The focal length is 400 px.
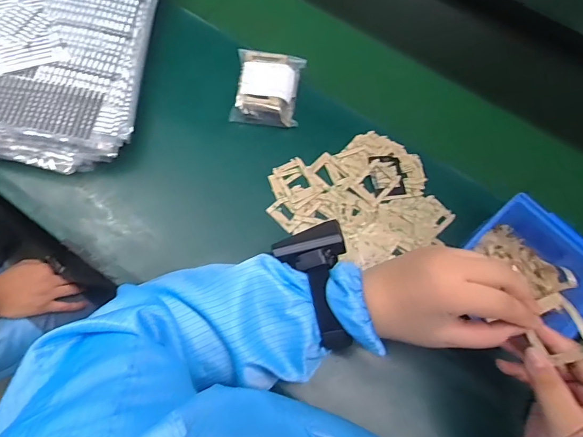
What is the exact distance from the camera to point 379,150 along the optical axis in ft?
1.74

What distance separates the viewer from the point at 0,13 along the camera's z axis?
0.45m

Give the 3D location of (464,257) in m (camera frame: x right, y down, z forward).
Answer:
(0.136, 0.031, 0.341)

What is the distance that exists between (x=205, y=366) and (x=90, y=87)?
337 mm

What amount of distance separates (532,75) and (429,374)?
0.58 m

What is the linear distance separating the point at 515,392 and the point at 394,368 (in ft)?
0.36

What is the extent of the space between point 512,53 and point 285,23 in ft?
1.33

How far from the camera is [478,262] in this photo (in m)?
0.34

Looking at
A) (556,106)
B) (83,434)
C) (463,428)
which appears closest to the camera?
(83,434)

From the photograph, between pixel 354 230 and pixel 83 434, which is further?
pixel 354 230

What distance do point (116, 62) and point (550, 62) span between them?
2.230 feet

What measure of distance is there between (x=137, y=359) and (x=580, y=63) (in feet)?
2.52

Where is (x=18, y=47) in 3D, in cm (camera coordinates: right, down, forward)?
(-32.0, -20.0, 43.9)

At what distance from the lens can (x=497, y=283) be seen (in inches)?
12.97

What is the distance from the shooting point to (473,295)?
322mm

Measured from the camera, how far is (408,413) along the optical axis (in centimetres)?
42.2

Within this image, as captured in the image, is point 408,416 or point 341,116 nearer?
point 408,416

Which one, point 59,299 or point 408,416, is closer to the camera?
point 408,416

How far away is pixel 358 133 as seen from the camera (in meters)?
0.53

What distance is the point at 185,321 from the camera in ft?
1.14

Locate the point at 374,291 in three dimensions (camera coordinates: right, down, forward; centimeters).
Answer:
(6.8, 6.2, 34.9)

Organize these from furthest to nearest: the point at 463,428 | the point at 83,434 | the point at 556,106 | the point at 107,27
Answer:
the point at 556,106
the point at 107,27
the point at 463,428
the point at 83,434

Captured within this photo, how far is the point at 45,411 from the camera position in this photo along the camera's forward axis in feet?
0.72
